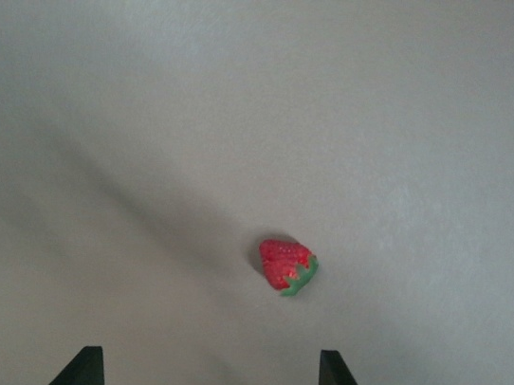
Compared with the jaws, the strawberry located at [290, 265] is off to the right.
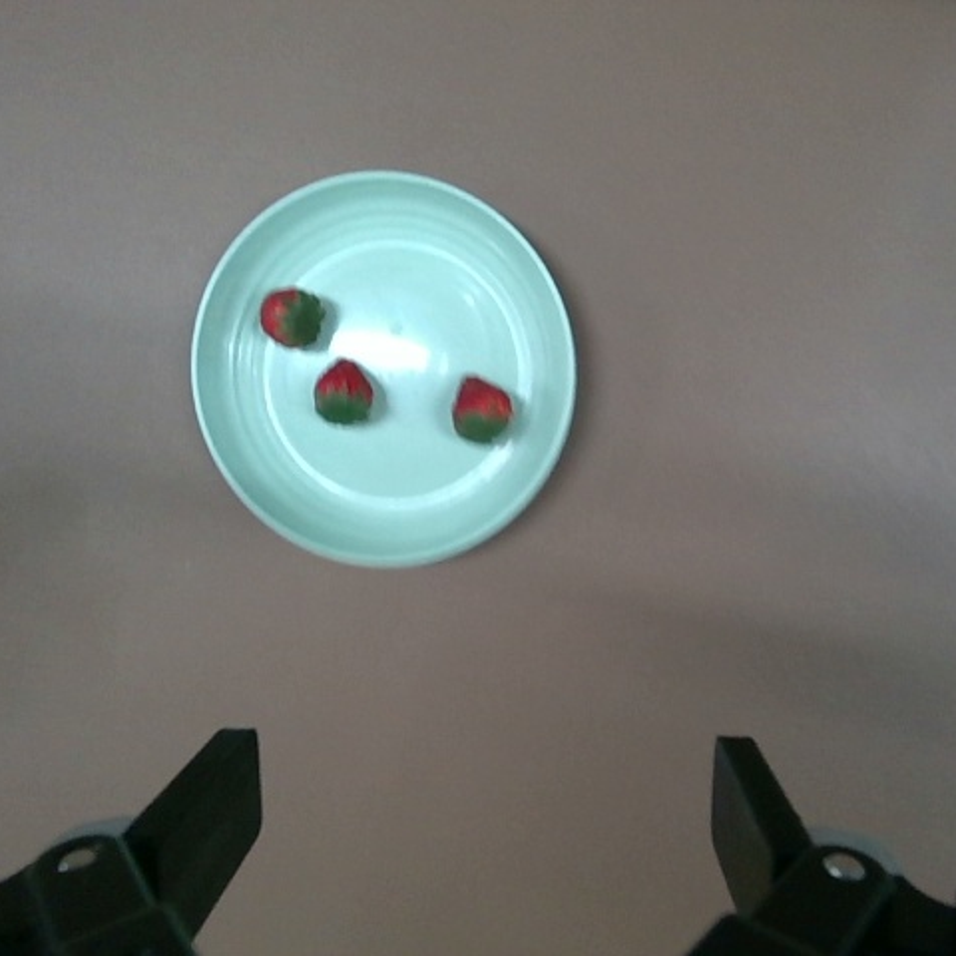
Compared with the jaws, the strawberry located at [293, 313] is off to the left.
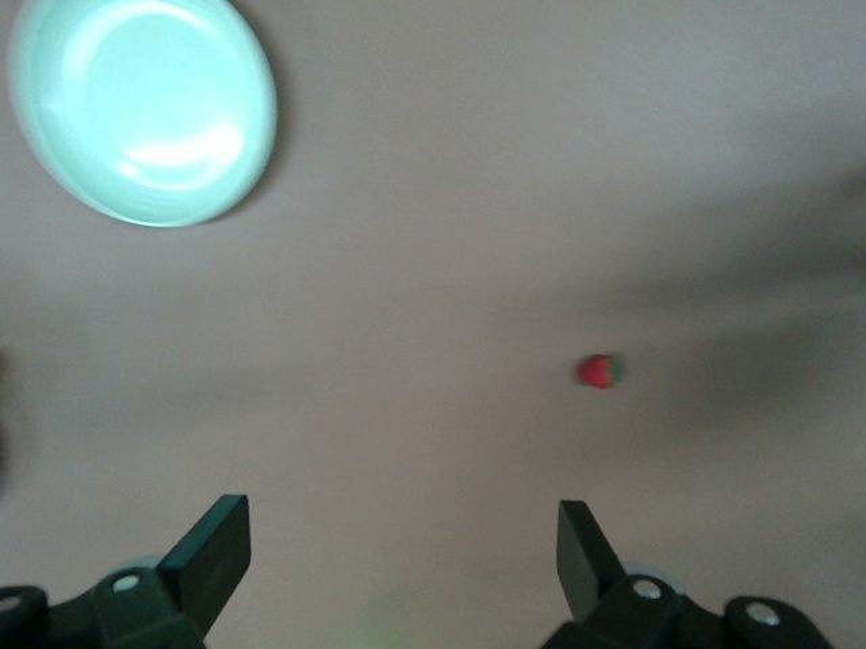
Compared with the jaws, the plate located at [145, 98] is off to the left.
